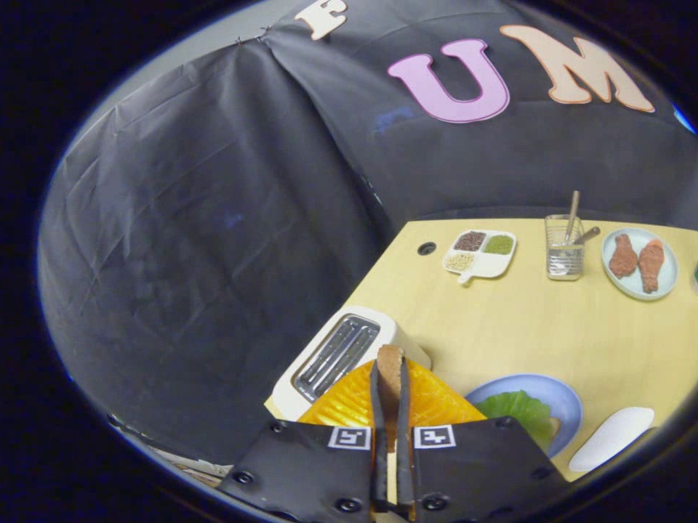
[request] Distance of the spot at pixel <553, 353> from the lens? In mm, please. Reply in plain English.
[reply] 235 millimeters or so.
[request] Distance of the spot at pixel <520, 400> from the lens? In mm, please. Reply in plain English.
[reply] 203 millimeters or so.
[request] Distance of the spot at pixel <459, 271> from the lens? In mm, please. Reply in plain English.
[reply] 478 millimeters or so.
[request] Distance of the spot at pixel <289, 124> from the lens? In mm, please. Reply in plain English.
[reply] 684 millimeters or so.
